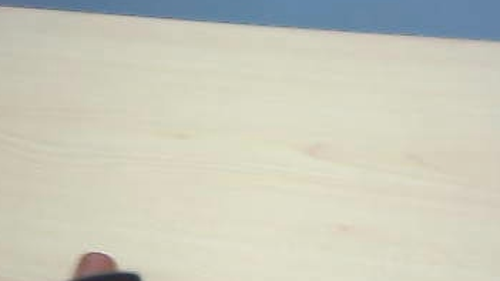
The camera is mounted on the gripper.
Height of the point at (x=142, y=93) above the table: 0.0 inches
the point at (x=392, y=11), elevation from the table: 0.9 inches
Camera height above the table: 9.8 inches
